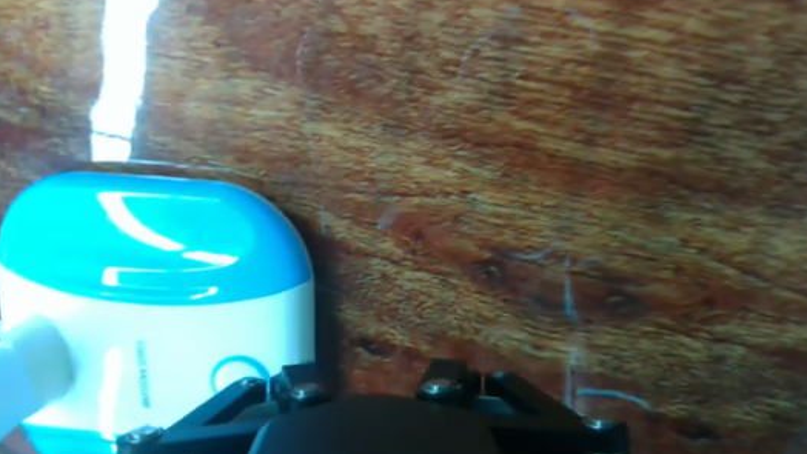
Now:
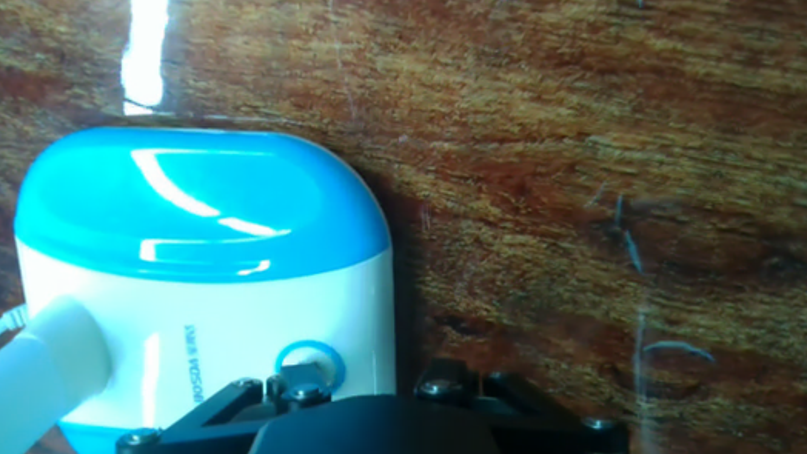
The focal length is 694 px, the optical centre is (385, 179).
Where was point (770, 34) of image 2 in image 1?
[604, 121]
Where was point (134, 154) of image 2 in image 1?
[101, 196]
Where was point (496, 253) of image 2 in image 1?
[399, 286]
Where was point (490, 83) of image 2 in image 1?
[393, 149]
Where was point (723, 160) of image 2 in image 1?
[571, 217]
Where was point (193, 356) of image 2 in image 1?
[142, 366]
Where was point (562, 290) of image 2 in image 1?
[452, 318]
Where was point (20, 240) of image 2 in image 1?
[0, 264]
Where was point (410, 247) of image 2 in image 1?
[329, 279]
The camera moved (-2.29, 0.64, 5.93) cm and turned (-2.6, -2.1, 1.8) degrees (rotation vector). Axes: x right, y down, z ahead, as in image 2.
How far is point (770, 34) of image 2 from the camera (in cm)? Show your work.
Match in image 1: (604, 121)
Lens distortion: small
Without the rotation = (604, 121) rotated by (2.6, 2.1, -1.8) degrees = (631, 81)
Parallax in x = 631 - 770 = -139 px
Pixels from centre = 631 - 385 = 246 px
Depth = (focal length * move right - pixels from centre * move ahead) / parallax = (694 * (-2.29) - 246 * 5.93) / (-139) = (-1589.26 - 1458.78) / (-139) = -3048.04 / (-139) = 21.9 cm
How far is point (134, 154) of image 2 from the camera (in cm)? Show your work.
Match in image 1: (101, 196)
Lens distortion: small
Without the rotation = (101, 196) rotated by (2.6, 2.1, -1.8) degrees = (131, 173)
Parallax in y = 173 - 154 = 19 px
Pixels from centre = 173 - 179 = -6 px
Depth = (focal length * move down - pixels from centre * move ahead) / parallax = (694 * 0.64 - (-6) * 5.93) / 19 = (444.16 - (-35.58)) / 19 = 479.74 / 19 = 25.2 cm
